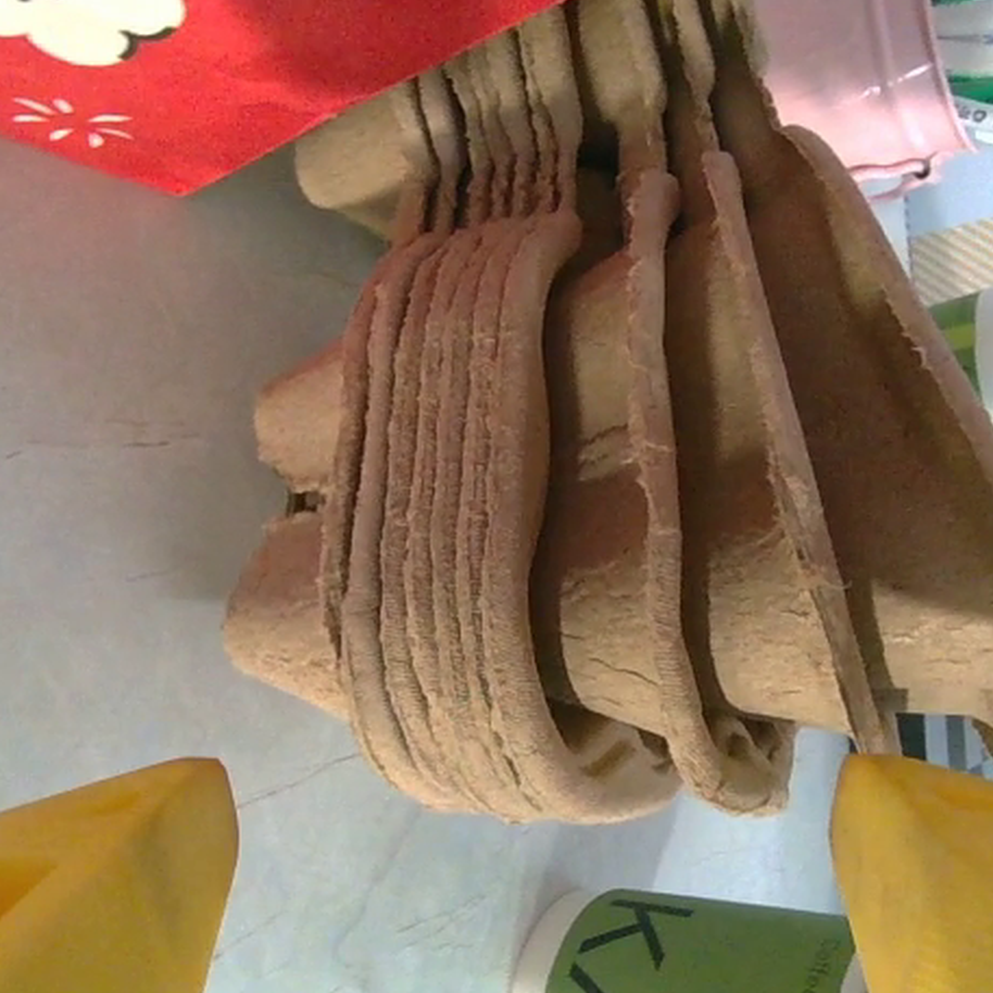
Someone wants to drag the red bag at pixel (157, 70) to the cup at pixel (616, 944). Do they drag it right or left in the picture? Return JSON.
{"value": "right"}
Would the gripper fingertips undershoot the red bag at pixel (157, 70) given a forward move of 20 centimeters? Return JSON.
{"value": false}
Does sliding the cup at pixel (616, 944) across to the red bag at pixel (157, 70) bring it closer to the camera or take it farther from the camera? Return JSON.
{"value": "closer"}
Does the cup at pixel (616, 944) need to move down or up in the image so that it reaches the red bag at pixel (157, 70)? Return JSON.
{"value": "up"}
